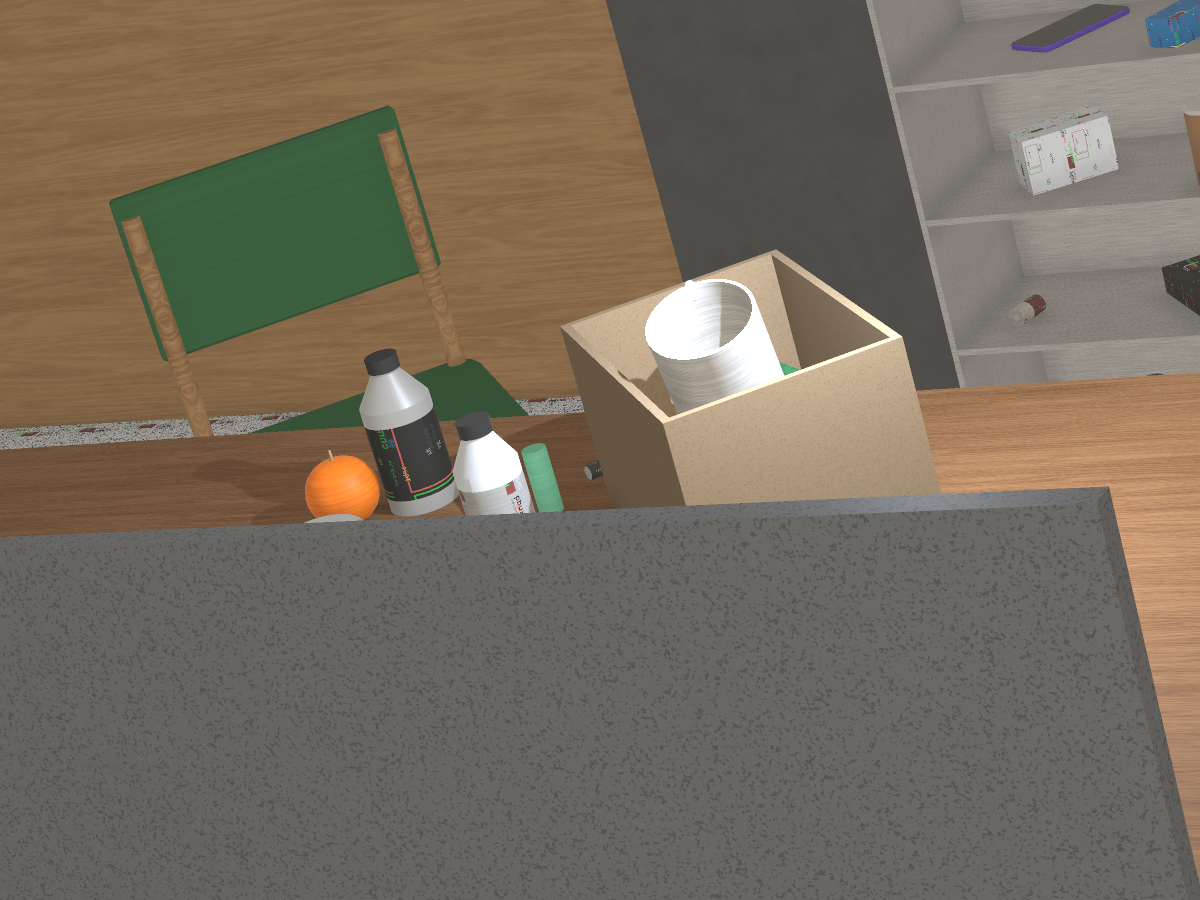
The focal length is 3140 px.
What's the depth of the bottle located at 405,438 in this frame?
2.80 m.
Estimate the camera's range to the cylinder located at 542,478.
2.72 m.
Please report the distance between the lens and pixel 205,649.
1.97 m.
